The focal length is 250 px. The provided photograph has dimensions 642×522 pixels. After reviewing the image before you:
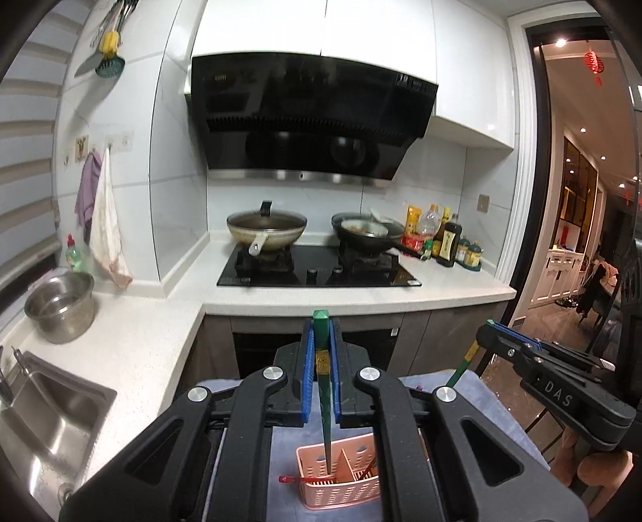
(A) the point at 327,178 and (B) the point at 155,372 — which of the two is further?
(A) the point at 327,178

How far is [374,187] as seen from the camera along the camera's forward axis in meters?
1.230

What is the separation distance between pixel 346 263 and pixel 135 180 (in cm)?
83.8

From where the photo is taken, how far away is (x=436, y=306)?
82.9cm

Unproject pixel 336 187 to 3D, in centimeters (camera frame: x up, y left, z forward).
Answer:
(36.7, -7.8, 120.1)

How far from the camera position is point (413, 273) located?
1.019 metres

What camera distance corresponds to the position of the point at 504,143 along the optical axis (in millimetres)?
829

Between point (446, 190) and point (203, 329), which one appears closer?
point (203, 329)

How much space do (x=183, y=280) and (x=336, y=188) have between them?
832 millimetres

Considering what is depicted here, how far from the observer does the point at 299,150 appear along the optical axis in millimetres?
987

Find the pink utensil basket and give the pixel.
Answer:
(341, 488)

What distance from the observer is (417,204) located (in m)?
1.300

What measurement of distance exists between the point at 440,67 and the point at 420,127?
29.5cm

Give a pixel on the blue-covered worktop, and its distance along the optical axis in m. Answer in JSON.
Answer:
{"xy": [493, 406], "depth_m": 0.402}

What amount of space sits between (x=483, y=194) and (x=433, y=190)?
30.3cm

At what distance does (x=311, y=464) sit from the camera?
0.251 metres

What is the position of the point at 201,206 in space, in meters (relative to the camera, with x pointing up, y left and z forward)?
(0.252, 0.561, 1.043)

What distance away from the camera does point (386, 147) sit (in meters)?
0.989

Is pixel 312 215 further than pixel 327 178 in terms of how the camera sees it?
Yes
